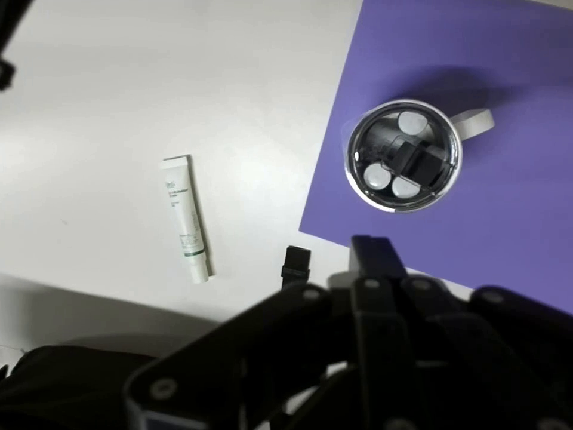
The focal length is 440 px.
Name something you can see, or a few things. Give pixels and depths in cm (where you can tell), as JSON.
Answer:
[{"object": "slim white capped tube", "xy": [185, 218], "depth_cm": 48.6}, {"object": "clear round lid", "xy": [386, 137]}, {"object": "black slider", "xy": [424, 164], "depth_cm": 33.0}, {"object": "handle", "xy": [473, 124], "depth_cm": 33.1}]

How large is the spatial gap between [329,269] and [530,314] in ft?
1.21

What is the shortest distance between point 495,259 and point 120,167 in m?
0.42

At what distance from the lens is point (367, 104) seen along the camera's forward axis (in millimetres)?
421

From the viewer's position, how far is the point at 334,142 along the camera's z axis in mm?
439

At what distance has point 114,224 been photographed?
533 millimetres

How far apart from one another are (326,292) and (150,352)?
513 millimetres

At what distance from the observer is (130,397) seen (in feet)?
0.27

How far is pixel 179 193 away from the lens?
482mm

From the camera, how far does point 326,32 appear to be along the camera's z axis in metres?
0.41

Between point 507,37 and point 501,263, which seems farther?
point 501,263

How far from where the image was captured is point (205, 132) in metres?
0.47

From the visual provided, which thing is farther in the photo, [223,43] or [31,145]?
[31,145]

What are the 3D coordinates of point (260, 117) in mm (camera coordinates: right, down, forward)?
(-27, -101, 452)

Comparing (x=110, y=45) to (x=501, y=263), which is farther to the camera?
(x=110, y=45)

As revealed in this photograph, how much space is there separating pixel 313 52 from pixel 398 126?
143 mm

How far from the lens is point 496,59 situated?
382 millimetres

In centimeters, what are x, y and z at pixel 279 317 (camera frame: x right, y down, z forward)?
(-0.2, 2.5, 10.9)
